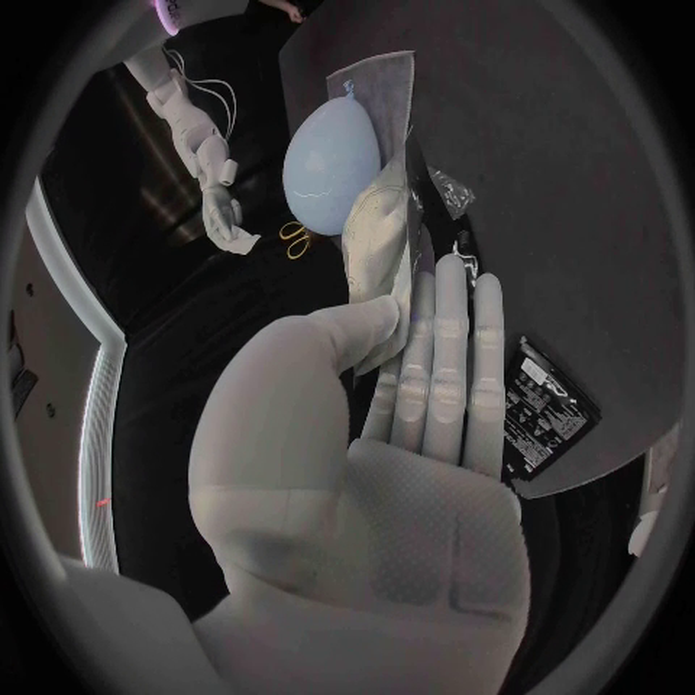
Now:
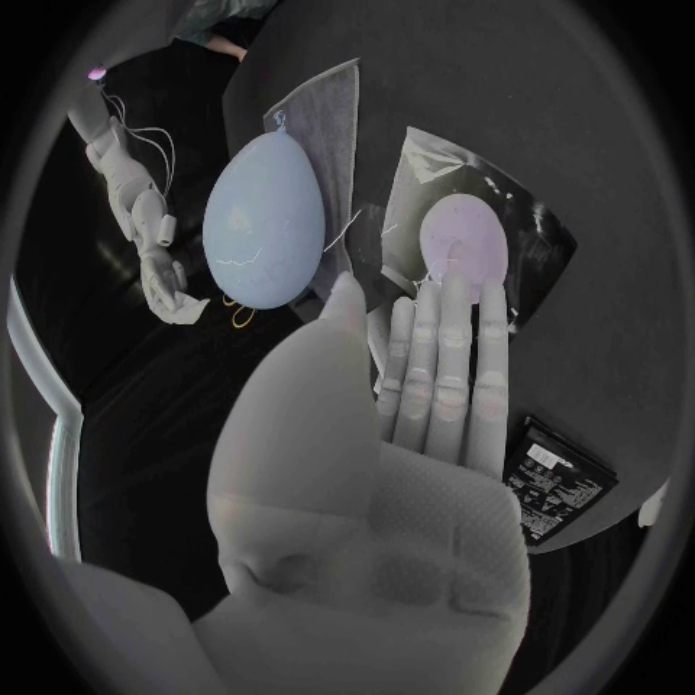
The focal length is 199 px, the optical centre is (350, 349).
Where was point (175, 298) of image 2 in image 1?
[232, 231]
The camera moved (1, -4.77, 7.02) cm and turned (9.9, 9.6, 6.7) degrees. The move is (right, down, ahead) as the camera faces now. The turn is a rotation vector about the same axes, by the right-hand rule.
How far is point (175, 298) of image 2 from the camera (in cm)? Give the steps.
In image 1: (232, 231)
Lens distortion: too large to triangulate
Estimated depth: about 40.5 cm
